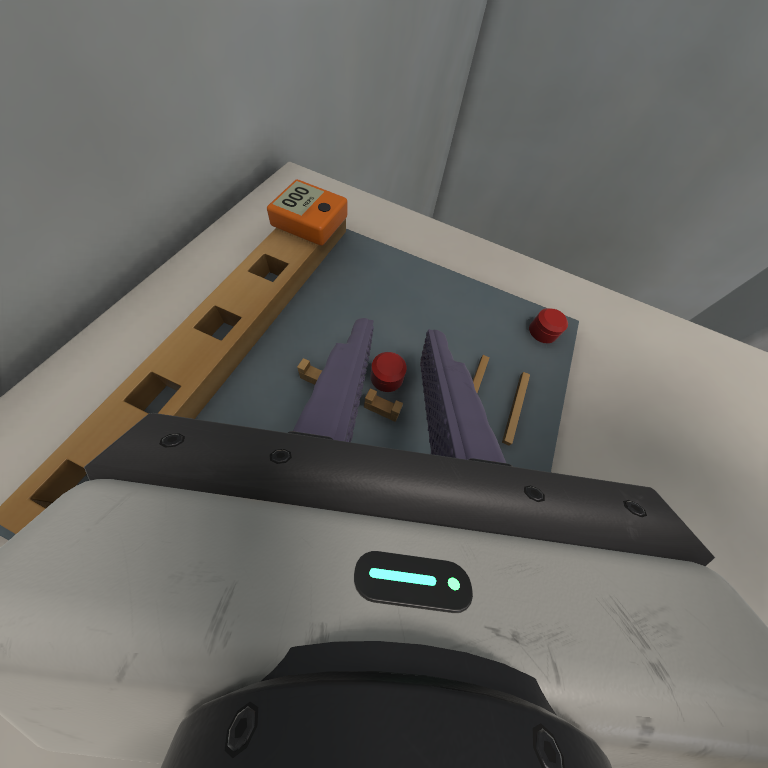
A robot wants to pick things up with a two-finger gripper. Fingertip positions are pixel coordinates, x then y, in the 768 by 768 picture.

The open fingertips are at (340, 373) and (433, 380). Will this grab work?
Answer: Yes

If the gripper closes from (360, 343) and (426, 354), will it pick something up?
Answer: No

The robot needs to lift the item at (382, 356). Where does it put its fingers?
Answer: [[355, 369], [418, 383]]

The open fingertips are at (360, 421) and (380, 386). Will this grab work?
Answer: No

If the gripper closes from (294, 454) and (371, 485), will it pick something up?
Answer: No

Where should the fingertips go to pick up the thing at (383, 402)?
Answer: [[348, 394], [417, 423]]

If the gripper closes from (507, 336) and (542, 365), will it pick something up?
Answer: No

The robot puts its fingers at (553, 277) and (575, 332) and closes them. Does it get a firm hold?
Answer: No

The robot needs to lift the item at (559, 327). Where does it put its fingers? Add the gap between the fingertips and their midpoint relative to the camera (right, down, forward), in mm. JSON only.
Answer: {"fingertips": [[521, 314], [567, 346]], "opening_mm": 44, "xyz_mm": [132, -44, 265]}

